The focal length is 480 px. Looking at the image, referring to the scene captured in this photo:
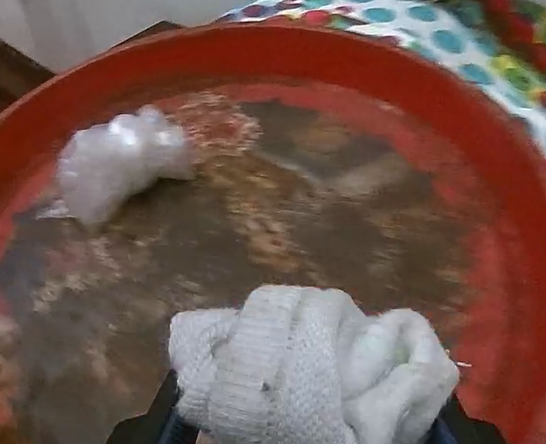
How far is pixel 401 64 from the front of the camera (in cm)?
27.0

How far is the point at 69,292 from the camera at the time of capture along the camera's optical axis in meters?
0.22

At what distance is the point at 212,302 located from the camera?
0.21m

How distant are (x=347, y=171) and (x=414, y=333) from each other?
0.17 metres

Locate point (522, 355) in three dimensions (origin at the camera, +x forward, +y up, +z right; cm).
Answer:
(17.2, -5.4, 10.1)

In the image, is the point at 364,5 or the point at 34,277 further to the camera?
the point at 364,5

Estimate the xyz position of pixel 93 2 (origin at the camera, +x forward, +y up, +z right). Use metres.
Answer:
(0.901, 0.468, -0.386)

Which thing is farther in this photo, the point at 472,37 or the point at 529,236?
the point at 472,37

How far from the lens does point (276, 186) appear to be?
0.826 feet

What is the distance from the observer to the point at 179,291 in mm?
213

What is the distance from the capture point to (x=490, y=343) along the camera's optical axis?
0.18m

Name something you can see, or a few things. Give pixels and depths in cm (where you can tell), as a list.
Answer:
- crumpled clear plastic bag (117, 160)
- rolled white sock (315, 388): 8.7 cm

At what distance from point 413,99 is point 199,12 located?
50.2 centimetres

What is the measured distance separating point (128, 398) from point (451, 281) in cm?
14.8

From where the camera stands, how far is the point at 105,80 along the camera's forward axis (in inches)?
11.75

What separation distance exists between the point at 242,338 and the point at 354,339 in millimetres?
23

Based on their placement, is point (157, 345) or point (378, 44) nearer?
point (157, 345)

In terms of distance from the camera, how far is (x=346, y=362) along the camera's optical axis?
92 mm
